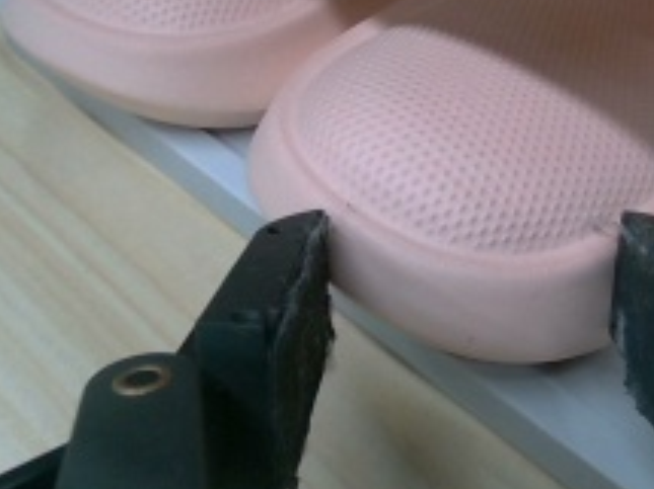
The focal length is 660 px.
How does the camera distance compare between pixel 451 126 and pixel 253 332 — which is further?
pixel 451 126

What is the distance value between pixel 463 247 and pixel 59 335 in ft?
0.282

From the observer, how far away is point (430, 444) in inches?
4.80

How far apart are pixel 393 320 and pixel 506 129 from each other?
4.0cm

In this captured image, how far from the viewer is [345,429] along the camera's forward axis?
0.125 metres

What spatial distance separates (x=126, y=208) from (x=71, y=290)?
0.024 m

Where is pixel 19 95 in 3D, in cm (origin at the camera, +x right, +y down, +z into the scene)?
(-8.3, -4.1, 19.1)

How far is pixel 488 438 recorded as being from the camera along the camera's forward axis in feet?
0.400

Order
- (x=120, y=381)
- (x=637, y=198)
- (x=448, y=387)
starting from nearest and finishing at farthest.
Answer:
(x=120, y=381) < (x=637, y=198) < (x=448, y=387)

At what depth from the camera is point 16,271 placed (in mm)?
152

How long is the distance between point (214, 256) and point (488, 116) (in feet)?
0.232

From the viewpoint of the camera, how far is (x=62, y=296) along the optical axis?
148 millimetres

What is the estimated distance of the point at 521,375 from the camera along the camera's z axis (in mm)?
116

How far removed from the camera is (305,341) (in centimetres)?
8.0

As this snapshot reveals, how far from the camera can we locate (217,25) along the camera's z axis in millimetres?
143

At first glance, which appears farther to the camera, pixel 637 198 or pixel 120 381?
pixel 637 198

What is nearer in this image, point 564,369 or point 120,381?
point 120,381

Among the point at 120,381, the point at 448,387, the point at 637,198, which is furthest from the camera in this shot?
the point at 448,387

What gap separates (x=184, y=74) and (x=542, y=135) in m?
0.078

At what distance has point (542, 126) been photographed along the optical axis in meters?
0.111

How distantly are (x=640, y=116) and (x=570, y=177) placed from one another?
0.022 m

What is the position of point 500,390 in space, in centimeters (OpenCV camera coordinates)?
(3.1, 2.6, 11.4)

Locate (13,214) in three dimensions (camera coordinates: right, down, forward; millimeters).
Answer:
(-71, -7, 163)
